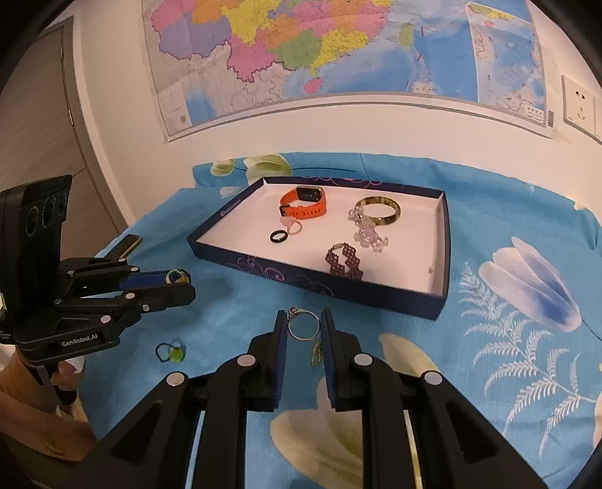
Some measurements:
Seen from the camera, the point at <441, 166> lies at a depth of 30.0 cm.
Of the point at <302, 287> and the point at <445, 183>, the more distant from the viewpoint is the point at <445, 183>.
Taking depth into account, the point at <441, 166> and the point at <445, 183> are 2.9 cm apart.
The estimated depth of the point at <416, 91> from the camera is 25.1 cm.
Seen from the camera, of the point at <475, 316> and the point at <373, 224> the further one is the point at <373, 224>.
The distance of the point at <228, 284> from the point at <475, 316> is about 24.8 cm.
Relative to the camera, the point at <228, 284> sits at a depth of 24.3 cm.
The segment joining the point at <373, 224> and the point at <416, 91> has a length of 23.6 cm.
